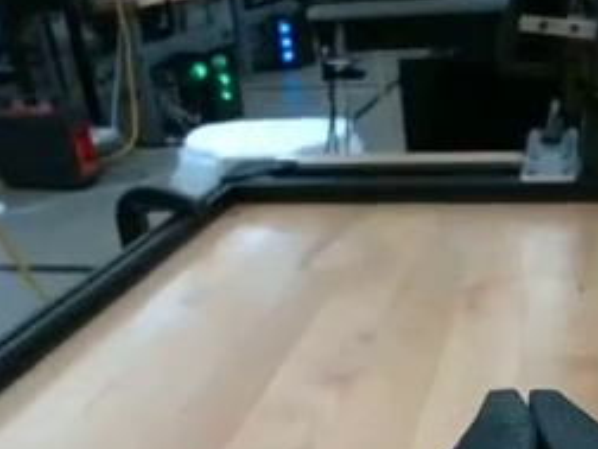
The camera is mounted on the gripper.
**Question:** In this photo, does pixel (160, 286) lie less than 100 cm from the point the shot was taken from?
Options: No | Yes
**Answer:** Yes

